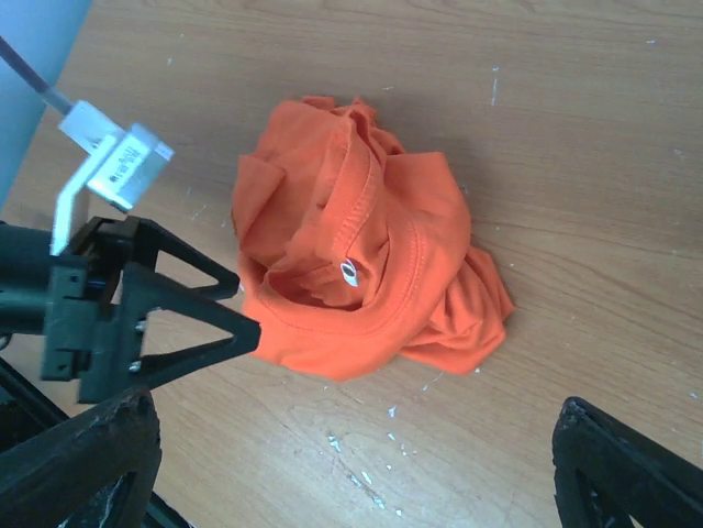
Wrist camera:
| pixel column 337, row 224 z distance from camera (centimeters) | 24.9 |
| pixel column 594, row 494 z distance from camera (centimeters) | 8.1 |
| pixel column 253, row 59 z distance from camera (centimeters) | 45.3 |
| pixel column 464, row 108 z distance from camera (centimeters) | 34.0 |
